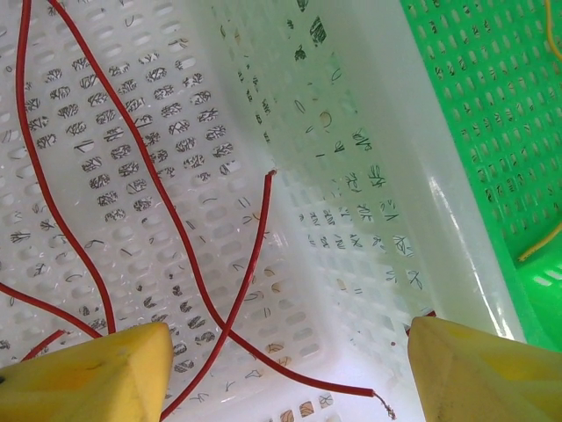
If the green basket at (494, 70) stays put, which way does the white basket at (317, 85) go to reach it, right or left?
Right
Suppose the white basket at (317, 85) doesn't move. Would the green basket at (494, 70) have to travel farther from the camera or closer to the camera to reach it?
Closer
